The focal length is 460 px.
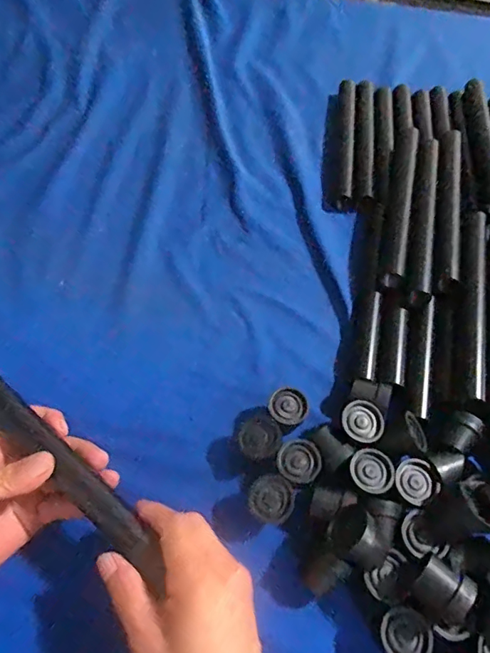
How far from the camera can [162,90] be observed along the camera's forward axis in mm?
651

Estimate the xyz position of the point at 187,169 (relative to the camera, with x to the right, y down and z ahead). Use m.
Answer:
(-0.070, -0.192, 0.562)

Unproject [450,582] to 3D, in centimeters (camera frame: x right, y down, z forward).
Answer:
(13.5, 16.9, 30.3)

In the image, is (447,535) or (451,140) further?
(451,140)

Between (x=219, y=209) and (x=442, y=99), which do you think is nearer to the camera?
(x=219, y=209)

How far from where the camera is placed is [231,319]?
47.6 centimetres

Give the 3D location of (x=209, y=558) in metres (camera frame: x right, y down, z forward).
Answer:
(-0.023, 0.145, 0.289)

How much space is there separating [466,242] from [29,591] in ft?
1.64

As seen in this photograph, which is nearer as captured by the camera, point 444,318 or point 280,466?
point 280,466

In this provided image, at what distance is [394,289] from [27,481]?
1.181 ft

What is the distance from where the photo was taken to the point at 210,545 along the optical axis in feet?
0.99

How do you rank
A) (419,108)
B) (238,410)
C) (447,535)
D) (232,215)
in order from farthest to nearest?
1. (419,108)
2. (232,215)
3. (238,410)
4. (447,535)

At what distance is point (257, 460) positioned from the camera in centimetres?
37.4

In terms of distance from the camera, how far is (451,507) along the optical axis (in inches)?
13.85

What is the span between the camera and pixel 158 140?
59.0 centimetres

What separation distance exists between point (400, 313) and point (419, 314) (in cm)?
1.8

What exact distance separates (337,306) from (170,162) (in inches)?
10.97

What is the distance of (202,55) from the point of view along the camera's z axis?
0.66 meters

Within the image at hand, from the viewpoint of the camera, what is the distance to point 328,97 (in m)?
0.65

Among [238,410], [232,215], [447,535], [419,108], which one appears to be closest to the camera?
[447,535]

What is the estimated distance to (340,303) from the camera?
473 mm

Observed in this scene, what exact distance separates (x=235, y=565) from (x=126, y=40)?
73.6cm

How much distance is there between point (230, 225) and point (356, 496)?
1.037ft
